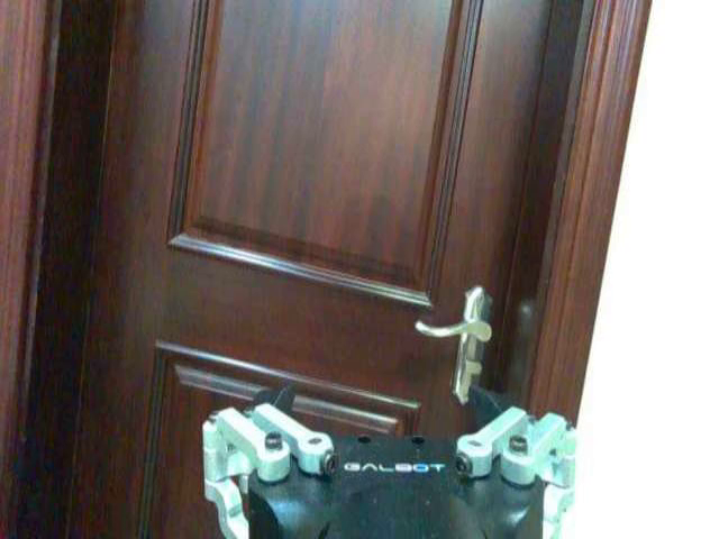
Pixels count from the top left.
1. Could you estimate how far point (x=481, y=184) is from the camera?
about 58.7 cm
2. What distance separates point (x=28, y=515) from point (x=463, y=364)?
about 66.9 cm
3. In this picture, how far from the camera is point (x=463, y=364)?
about 58.7 cm
4. For this image, determine the depth of point (x=394, y=249).
about 59.2 cm
5. Checking: how far is point (x=697, y=297) from my camera right now?
about 50.4 cm
